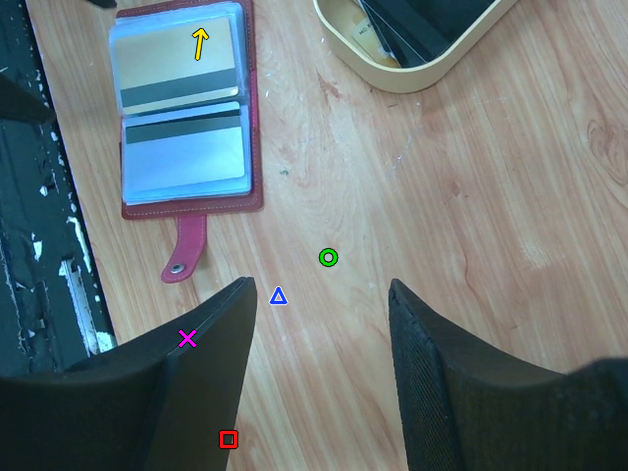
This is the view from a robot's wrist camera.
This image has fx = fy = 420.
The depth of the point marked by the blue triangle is twenty-nine centimetres.
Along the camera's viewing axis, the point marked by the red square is eleven centimetres out.
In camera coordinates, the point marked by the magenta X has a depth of nine centimetres.
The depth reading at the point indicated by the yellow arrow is twenty-nine centimetres.
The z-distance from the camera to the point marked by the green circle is twenty-nine centimetres.
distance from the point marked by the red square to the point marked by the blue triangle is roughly eighteen centimetres
